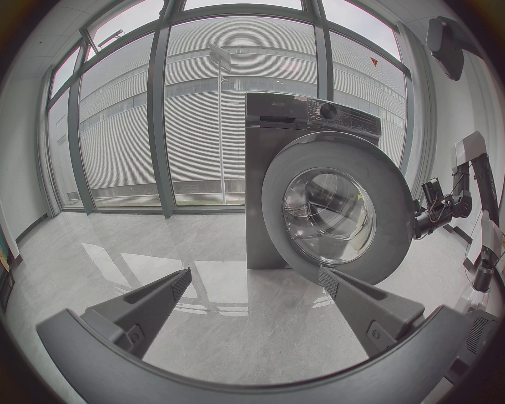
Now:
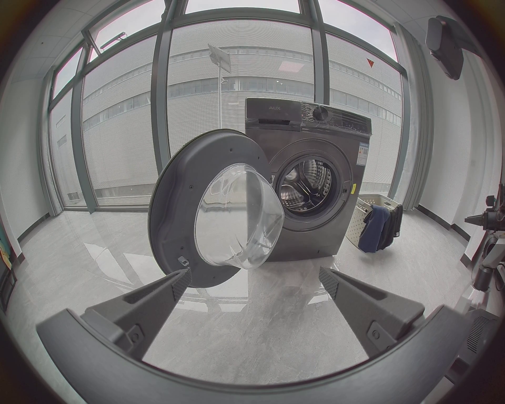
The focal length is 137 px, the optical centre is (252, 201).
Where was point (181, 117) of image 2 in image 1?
[179, 117]
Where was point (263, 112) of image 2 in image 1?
[266, 109]
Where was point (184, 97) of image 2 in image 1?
[184, 96]
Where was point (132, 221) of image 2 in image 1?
[129, 223]
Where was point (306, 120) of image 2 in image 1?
[313, 118]
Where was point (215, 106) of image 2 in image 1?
[215, 105]
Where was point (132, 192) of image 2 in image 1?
[130, 193]
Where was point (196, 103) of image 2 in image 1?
[195, 102]
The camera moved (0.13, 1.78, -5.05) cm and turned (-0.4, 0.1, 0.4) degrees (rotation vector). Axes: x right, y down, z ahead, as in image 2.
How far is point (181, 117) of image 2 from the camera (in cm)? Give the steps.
Same point in image 1: (179, 117)
Lens distortion: too large to triangulate
Estimated depth: about 105.9 cm
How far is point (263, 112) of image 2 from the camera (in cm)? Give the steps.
Same point in image 1: (266, 109)
Lens distortion: too large to triangulate
Estimated depth: about 44.9 cm
